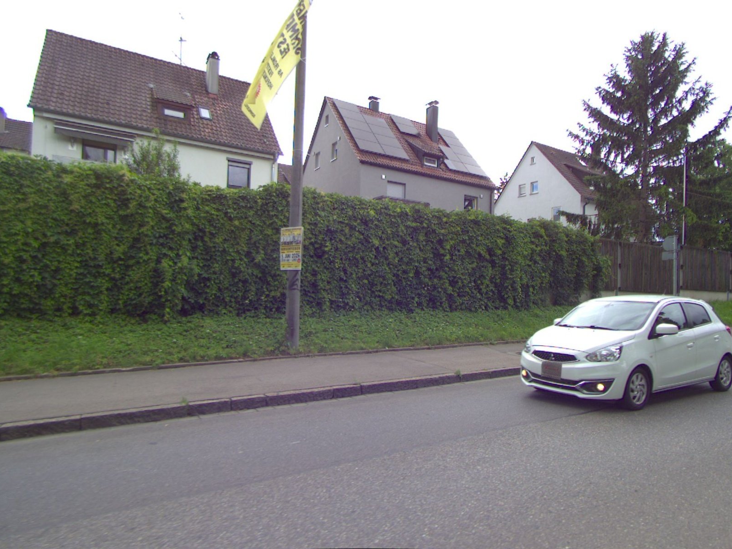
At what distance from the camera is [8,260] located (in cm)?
835

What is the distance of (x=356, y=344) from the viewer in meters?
9.86

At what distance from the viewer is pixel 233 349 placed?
863 cm

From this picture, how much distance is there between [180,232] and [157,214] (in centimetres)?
59

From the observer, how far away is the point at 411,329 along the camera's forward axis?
11198 mm

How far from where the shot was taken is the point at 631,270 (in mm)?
19600

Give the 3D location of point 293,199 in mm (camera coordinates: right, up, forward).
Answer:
(-1496, 1474, 9277)

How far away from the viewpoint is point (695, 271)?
22340 millimetres

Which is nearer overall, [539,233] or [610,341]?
[610,341]

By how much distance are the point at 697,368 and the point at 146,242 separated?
33.4 ft

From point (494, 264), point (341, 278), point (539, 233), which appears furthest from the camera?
point (539, 233)

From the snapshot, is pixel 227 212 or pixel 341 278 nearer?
pixel 227 212

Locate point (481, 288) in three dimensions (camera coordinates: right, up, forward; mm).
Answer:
(3672, -443, 14263)

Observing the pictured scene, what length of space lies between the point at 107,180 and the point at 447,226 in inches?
354

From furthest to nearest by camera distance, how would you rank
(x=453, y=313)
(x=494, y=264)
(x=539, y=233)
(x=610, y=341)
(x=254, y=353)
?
(x=539, y=233) > (x=494, y=264) > (x=453, y=313) > (x=254, y=353) > (x=610, y=341)

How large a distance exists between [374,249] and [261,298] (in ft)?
11.2

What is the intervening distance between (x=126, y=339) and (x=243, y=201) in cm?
403

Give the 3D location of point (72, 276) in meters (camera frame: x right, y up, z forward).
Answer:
(-5.78, -0.04, 8.89)

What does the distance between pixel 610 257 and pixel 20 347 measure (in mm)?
19638

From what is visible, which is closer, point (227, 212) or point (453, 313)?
point (227, 212)

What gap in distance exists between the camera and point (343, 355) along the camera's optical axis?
9.00 metres

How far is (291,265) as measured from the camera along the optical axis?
9.17 meters

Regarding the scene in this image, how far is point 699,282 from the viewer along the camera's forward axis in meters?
22.6
